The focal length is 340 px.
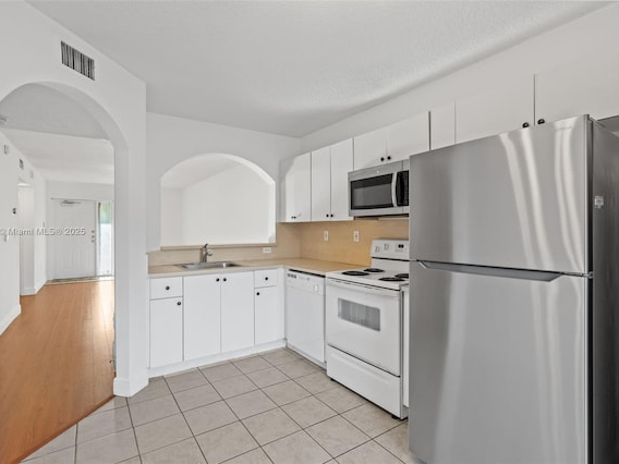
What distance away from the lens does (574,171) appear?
128 centimetres

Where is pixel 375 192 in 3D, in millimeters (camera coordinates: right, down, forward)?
(529, -323, 2766)

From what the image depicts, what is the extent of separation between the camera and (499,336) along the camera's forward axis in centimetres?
147

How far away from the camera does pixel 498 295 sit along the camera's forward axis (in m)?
1.47

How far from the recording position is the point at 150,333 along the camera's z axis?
278cm

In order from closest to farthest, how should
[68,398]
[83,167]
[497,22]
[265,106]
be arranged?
1. [497,22]
2. [68,398]
3. [265,106]
4. [83,167]

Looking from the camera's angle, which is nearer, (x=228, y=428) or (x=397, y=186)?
(x=228, y=428)

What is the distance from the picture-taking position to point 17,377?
275 cm

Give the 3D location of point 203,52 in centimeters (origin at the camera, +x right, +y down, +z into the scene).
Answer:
(-71, -120, 223)

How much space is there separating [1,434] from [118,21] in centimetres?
256

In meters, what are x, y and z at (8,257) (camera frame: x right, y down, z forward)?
(-3.93, 0.33, 4.23)

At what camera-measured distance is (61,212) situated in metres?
7.87

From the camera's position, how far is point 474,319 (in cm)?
155

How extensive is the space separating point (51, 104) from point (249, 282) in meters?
2.31

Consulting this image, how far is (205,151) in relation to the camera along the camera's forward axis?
358 centimetres

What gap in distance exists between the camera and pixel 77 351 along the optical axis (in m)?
3.41

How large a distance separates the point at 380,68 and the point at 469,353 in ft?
6.52

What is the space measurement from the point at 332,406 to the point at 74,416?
177 centimetres

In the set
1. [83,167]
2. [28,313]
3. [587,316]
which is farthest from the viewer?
[83,167]

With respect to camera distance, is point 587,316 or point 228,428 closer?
point 587,316

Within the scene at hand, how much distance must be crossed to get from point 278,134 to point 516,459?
3.63m

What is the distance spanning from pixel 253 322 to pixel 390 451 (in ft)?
5.75

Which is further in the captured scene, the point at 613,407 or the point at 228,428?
the point at 228,428
